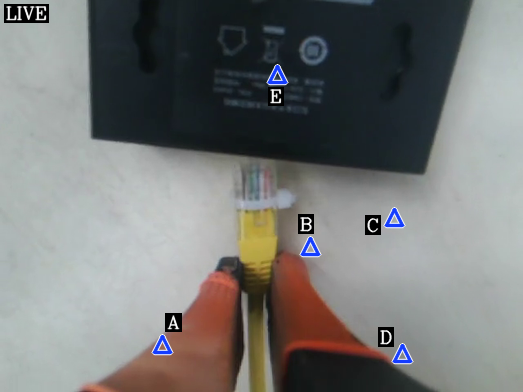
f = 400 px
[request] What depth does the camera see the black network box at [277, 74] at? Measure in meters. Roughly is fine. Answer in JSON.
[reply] {"value_m": 0.09}
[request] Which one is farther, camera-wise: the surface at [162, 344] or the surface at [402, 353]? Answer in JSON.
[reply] {"value": "surface at [402, 353]"}
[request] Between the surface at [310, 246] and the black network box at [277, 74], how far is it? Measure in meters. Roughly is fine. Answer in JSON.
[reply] {"value_m": 0.06}
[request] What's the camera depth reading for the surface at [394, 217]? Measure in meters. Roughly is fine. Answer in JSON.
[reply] {"value_m": 0.13}
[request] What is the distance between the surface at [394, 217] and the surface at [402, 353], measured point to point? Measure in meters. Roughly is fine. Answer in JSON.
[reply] {"value_m": 0.05}
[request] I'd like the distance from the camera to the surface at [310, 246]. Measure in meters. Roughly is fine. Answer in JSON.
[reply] {"value_m": 0.13}
